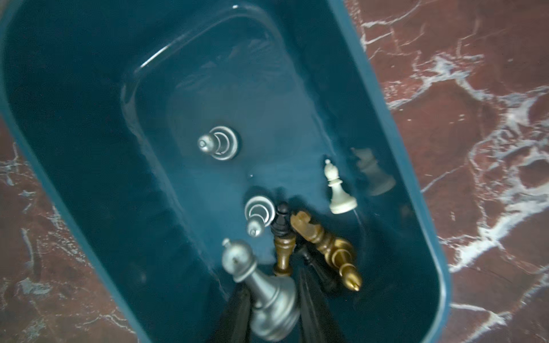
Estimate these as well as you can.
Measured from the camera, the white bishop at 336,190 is 14.5 cm away.
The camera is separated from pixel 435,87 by 14.3 cm.
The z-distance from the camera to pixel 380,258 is 14.0 cm.
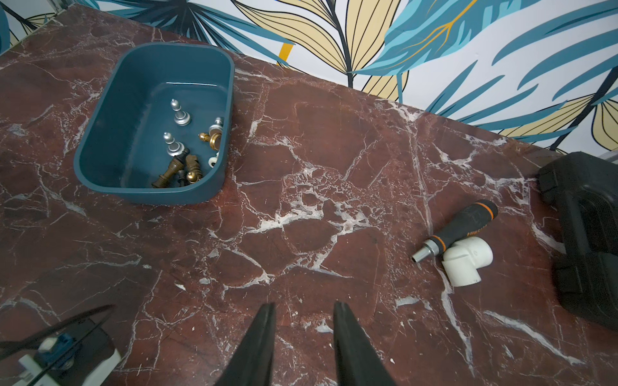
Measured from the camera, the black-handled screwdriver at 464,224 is 31.1 cm away.
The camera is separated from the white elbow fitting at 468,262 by 28.2 cm.
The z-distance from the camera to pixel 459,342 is 27.3 cm.
